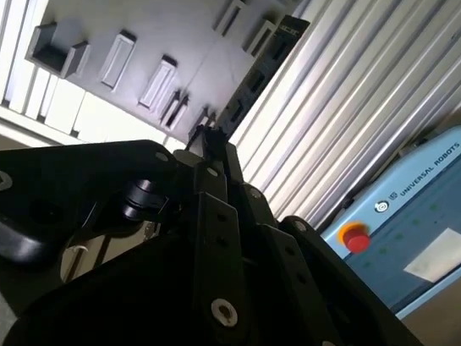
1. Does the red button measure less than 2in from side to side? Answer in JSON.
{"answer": true}
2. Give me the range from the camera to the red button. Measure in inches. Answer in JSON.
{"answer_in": 15.5}
